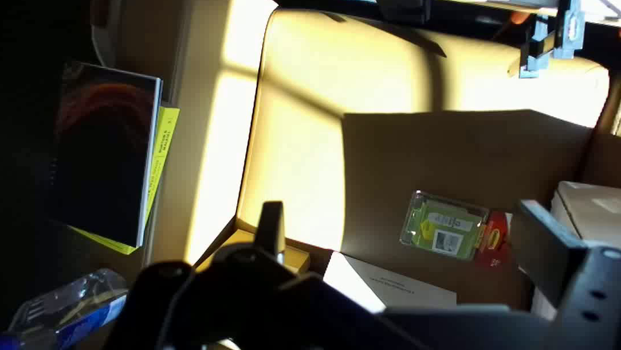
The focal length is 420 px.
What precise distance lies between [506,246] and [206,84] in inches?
21.35

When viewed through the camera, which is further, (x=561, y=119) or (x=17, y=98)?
(x=17, y=98)

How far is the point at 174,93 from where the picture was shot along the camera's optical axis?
0.569 metres

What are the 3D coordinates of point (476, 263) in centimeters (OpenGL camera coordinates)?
(28.1, -15.0, -70.3)

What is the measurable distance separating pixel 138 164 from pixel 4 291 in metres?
1.564

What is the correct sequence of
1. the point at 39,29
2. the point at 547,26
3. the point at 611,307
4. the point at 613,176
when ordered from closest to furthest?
the point at 611,307
the point at 547,26
the point at 613,176
the point at 39,29

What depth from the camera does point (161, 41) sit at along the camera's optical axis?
1.825ft

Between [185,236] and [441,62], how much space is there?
505mm

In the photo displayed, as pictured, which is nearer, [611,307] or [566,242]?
[611,307]

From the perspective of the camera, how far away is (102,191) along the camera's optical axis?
56.2 centimetres

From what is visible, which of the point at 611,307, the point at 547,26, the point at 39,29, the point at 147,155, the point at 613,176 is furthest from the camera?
the point at 39,29

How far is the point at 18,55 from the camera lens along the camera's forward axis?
4.941ft

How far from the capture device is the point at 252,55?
0.751m

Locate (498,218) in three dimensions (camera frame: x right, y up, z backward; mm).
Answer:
(305, -71, -675)

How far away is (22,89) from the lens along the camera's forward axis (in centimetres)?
152.3

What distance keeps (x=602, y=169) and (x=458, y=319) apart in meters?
0.696

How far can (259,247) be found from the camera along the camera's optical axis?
0.404ft

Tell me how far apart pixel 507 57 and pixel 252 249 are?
2.223 feet

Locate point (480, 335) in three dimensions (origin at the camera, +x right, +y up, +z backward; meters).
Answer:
(0.036, -0.034, -0.088)

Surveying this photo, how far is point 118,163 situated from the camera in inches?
21.52

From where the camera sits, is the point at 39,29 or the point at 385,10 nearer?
the point at 385,10

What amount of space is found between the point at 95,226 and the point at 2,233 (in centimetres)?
139.8

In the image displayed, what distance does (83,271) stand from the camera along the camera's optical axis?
2.130 feet
